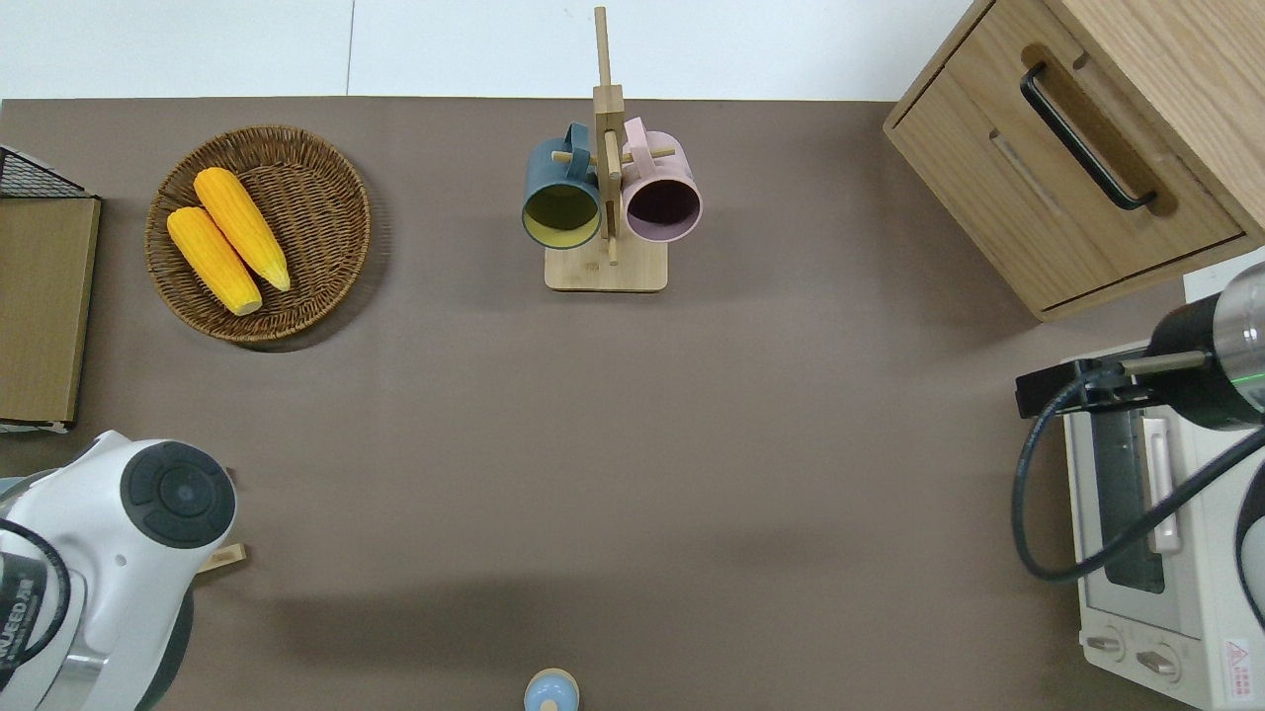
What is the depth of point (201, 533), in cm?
41.0
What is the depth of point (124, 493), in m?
0.385
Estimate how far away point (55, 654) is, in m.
0.360
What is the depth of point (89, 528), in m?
0.387
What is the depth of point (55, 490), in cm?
41.1
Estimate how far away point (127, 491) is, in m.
0.387
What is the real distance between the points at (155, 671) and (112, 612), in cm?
4.7
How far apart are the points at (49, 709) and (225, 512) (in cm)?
12.3
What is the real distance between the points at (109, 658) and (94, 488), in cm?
9.4
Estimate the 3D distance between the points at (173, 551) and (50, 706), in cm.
8.8
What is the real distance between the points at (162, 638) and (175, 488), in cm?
8.8
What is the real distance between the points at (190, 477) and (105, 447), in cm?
16.1
